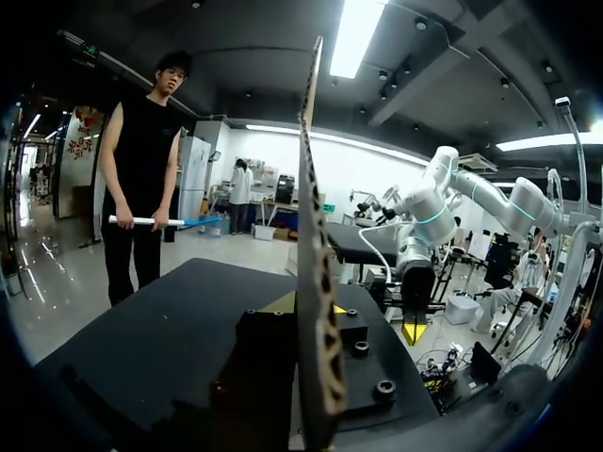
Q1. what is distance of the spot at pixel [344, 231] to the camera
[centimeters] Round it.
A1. Around 193 cm.

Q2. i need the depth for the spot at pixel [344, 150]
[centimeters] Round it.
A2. That's 473 cm.

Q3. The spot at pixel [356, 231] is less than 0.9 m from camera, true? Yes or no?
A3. No.

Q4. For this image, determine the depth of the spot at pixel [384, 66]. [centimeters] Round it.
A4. It's roughly 222 cm from the lens.

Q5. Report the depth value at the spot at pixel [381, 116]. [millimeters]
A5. It's about 3522 mm away.

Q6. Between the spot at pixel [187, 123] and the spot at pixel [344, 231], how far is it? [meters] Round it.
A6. Best guess: 4.67 m.

